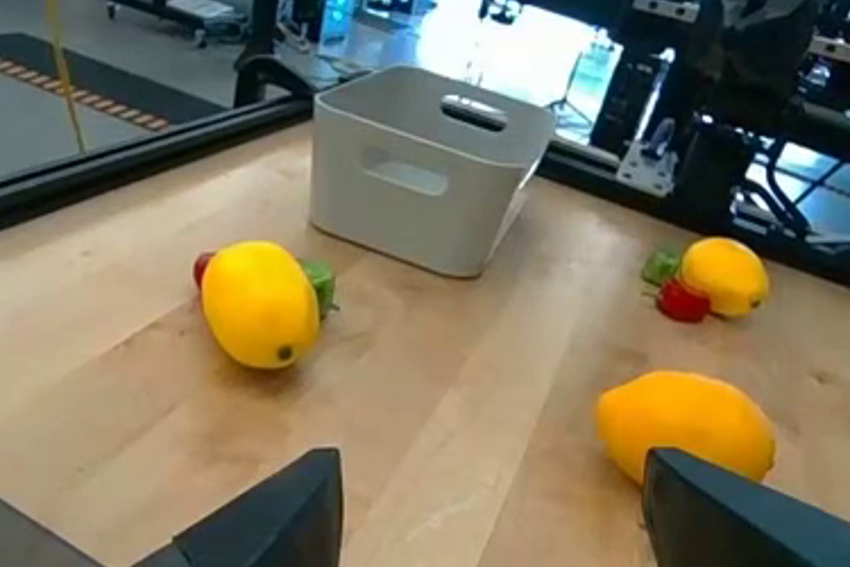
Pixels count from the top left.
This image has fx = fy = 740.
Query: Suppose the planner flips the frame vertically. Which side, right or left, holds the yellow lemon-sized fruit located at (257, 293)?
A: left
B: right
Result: A
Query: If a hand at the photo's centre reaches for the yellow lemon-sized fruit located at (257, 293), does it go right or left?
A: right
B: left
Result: B
